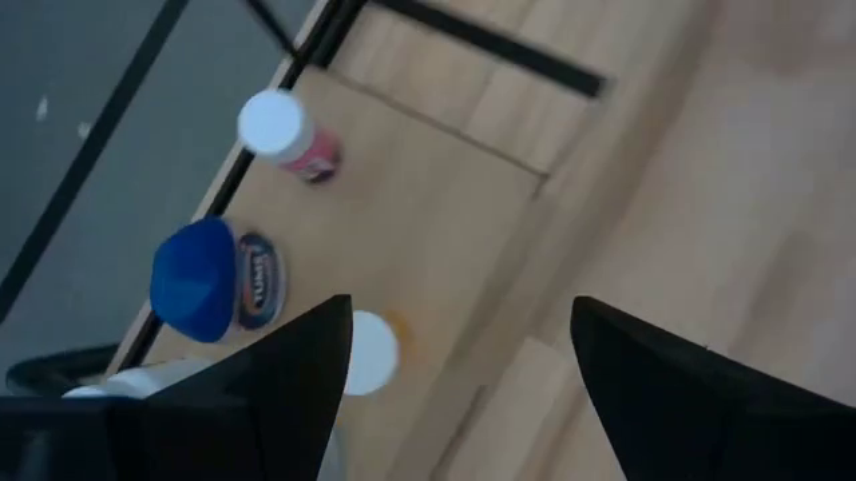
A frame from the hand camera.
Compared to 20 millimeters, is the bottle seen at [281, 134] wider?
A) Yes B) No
A
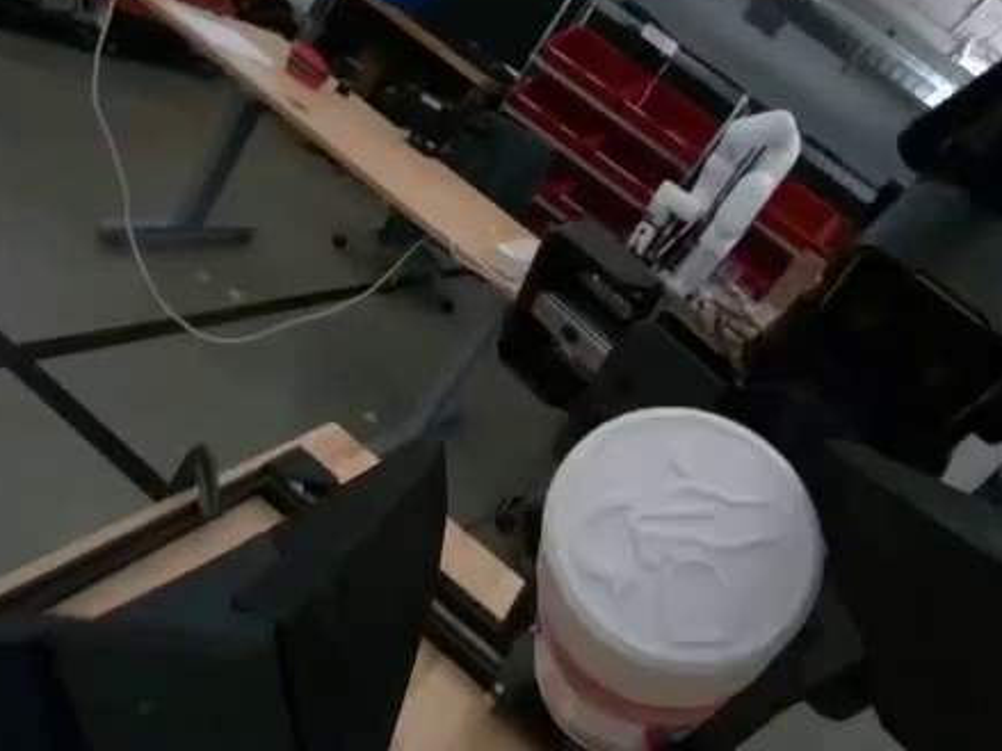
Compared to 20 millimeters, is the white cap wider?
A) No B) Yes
B
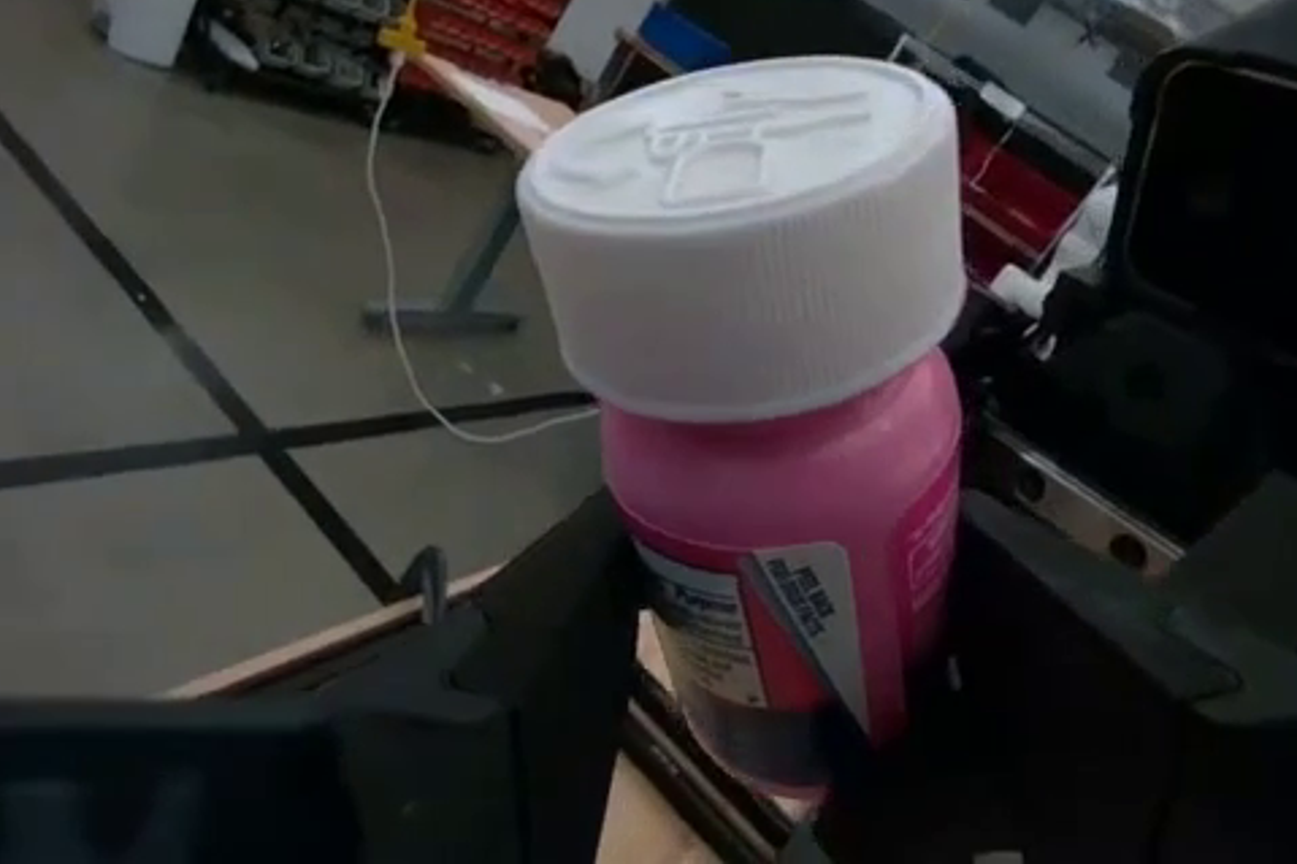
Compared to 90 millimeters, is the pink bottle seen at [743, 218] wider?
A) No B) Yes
A
